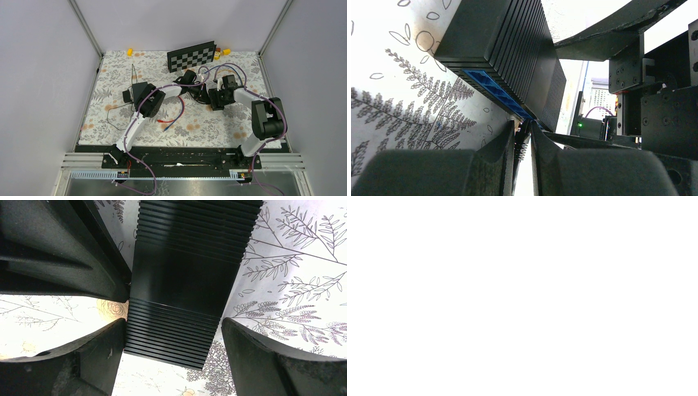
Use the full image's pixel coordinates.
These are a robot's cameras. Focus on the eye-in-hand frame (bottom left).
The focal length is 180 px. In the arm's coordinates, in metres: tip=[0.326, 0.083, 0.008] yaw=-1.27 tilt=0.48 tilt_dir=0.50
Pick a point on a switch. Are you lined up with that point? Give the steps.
Switch: at (184, 281)
Where the gripper would land: (174, 321)
Offset right in the image ≈ 0.009 m
Offset up in the image ≈ 0.042 m
Image right, in the arm's axes = (cos(yaw), sin(yaw)) = (cos(-1.27), sin(-1.27)) = (0.296, -0.955)
Image up, in the arm's axes = (-sin(yaw), cos(yaw)) = (0.955, 0.296)
Move = offset right × image right + offset up × image up = 0.009 × (0.296, -0.955) + 0.042 × (0.955, 0.296) = (0.043, 0.004) m
New position = tip + move = (0.326, 0.083) + (0.043, 0.004) = (0.369, 0.087) m
Length of the move = √(0.043² + 0.004²) = 0.043 m
Lined up (within 0.02 m)? 0.043 ≥ 0.02, so no
